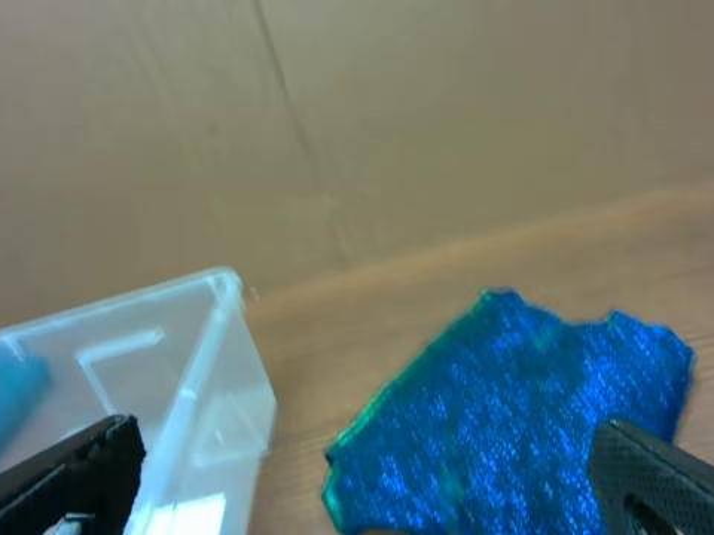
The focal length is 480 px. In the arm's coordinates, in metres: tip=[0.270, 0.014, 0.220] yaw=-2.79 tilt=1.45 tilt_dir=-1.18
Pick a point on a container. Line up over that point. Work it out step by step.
Container: at (149, 355)
Where the gripper would land: below the picture
Offset right in the picture ≈ -0.263 m
Offset up in the picture ≈ 0.272 m
Picture right, in the arm's axes = (cos(yaw), sin(yaw)) = (cos(-2.79), sin(-2.79)) = (-0.939, -0.344)
Picture up, in the arm's axes = (-sin(yaw), cos(yaw)) = (0.344, -0.939)
Move = offset right * picture right + offset up * picture up = -0.263 * (-0.939, -0.344) + 0.272 * (0.344, -0.939) = (0.341, -0.165) m
Target = tip + move = (0.270, 0.014) + (0.341, -0.165) = (0.611, -0.151) m
Length of the move = sqrt(0.341^2 + (-0.165)^2) = 0.379 m
Lined up before moving (within 0.02 m)? 0.379 >= 0.02, so no
